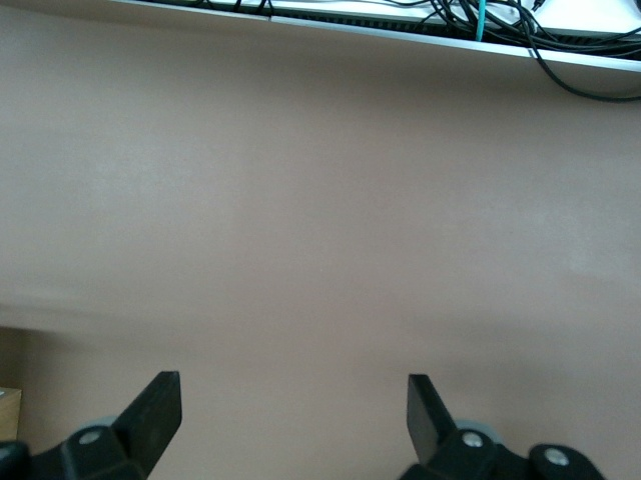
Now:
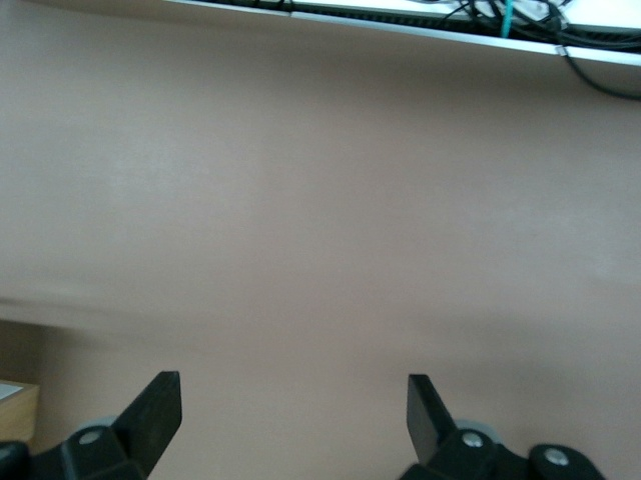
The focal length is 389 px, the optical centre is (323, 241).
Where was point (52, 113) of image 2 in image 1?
[33, 117]
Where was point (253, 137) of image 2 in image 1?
[235, 139]
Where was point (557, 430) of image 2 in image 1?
[536, 422]
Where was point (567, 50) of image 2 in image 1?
[539, 53]
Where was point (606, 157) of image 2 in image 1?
[578, 156]
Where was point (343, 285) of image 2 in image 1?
[325, 284]
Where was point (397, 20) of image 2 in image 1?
[375, 24]
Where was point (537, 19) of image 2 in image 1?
[509, 23]
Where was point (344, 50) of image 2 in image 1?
[323, 53]
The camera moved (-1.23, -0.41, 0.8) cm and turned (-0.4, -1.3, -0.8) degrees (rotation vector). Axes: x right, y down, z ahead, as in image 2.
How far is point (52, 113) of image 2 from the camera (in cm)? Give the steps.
Same point in image 1: (33, 117)
Lens distortion: small
Corrected for the turn = (33, 117) rotated by (0.4, 1.3, 0.8) degrees = (48, 112)
Parallax in x = 48 - 52 = -4 px, too small to triangulate
Depth ≈ 53.3 cm
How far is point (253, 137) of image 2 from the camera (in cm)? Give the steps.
Same point in image 1: (235, 139)
Lens distortion: small
Corrected for the turn = (235, 139) rotated by (0.4, 1.3, 0.8) degrees = (246, 135)
Parallax in x = 246 - 253 = -7 px, too small to triangulate
Depth ≈ 52.6 cm
